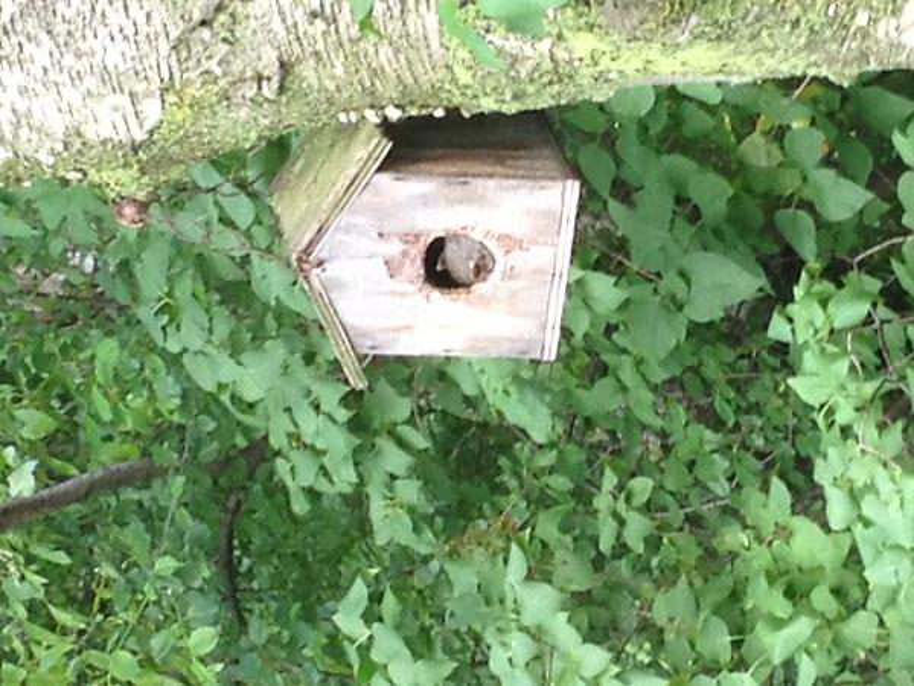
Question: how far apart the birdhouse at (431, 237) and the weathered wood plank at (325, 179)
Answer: Around 0.09 meters.

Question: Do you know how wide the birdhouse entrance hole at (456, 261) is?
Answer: Maybe 0.04 meters.

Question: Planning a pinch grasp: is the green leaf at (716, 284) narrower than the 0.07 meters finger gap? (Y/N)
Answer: Y

